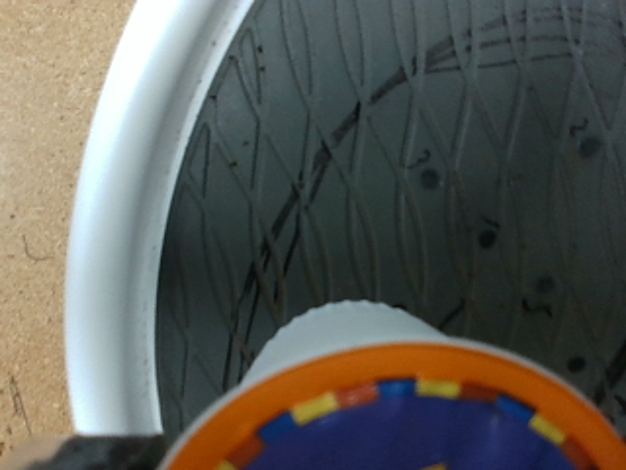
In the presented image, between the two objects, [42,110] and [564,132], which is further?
[42,110]

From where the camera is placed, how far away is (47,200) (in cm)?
30.8

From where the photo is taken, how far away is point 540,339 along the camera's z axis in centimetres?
12.5

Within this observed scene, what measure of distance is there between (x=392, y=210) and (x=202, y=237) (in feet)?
0.13

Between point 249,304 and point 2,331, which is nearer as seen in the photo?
point 249,304

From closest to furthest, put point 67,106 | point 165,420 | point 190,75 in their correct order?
1. point 190,75
2. point 165,420
3. point 67,106

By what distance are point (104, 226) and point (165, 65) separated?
0.107ft

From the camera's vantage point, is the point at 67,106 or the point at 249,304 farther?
the point at 67,106

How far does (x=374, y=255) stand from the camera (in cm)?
12.2

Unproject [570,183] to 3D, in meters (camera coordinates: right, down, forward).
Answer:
(0.048, -0.010, 0.117)

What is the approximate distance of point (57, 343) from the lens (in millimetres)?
328

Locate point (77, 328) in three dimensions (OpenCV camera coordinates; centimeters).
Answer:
(-4.9, 1.9, 11.9)

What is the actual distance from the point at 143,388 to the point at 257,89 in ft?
0.22

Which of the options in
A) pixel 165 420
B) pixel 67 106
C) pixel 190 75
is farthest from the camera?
pixel 67 106

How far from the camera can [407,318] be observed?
120mm

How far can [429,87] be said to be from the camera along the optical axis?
4.45 inches

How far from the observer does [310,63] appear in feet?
0.37

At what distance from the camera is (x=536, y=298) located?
12.3cm

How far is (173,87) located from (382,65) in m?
0.04

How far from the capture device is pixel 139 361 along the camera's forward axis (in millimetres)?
128

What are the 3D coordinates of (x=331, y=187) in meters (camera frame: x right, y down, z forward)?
(0.002, -0.009, 0.119)

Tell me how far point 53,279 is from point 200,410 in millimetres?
219

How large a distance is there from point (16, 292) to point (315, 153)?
0.27 m
